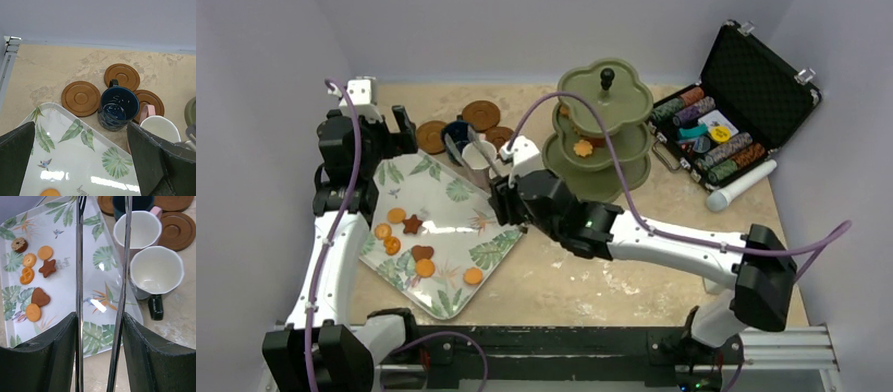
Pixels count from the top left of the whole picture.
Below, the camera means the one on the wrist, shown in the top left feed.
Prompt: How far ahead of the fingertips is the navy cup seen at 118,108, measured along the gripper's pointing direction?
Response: 0.180 meters or so.

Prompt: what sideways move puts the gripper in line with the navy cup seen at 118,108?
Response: 0.087 meters to the right or so.

